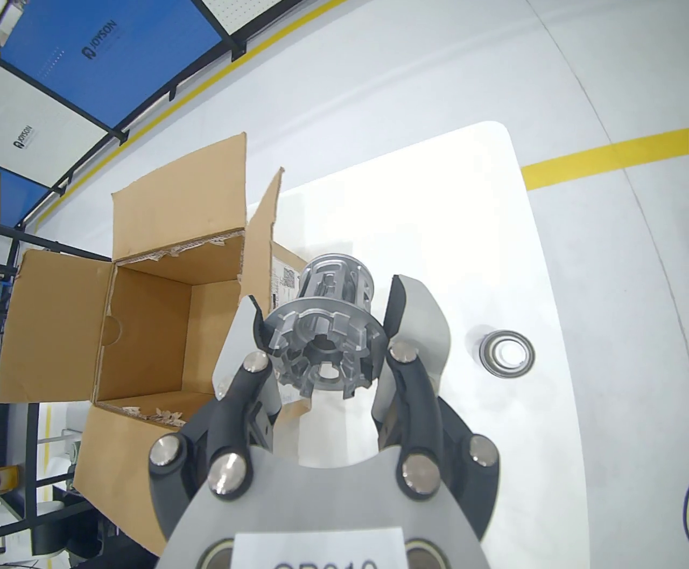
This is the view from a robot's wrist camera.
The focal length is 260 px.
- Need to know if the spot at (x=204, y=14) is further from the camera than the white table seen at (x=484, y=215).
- yep
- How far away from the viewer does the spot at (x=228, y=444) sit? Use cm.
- Close to 6.3 cm.
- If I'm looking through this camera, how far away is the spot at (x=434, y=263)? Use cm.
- Close to 35.9 cm.
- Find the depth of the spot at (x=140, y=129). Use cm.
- Roughly 222.3 cm.
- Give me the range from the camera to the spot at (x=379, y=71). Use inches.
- I'd estimate 50.3 in.
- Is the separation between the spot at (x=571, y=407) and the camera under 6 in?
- nope
